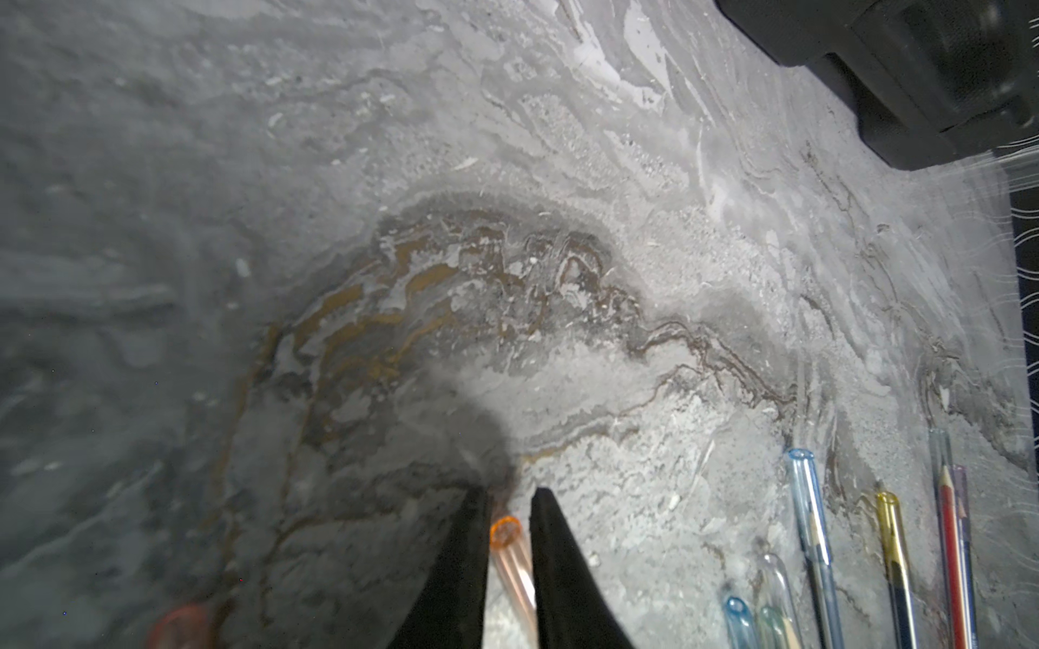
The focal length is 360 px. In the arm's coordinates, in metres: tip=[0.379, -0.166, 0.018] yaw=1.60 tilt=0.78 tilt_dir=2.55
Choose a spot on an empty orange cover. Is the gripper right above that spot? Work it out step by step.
Empty orange cover: at (505, 534)
Going straight down, the gripper lands at: (501, 506)
Error right in the picture ≈ 0.002 m
Error up in the picture ≈ -0.007 m
Picture right, in the arm's axes = (cos(yaw), sin(yaw)) = (cos(1.60), sin(1.60)) = (-0.029, 1.000)
Picture up, in the arm's axes = (-sin(yaw), cos(yaw)) = (-1.000, -0.029)
Move = error right × picture right + error up × picture up = 0.002 × (-0.029, 1.000) + (-0.007) × (-1.000, -0.029) = (0.007, 0.002) m
Target = tip + move = (0.379, -0.166) + (0.007, 0.002) = (0.386, -0.164) m
Distance to move = √(0.007² + 0.002²) = 0.007 m
Lined up (within 0.02 m)? 0.007 < 0.02, so yes
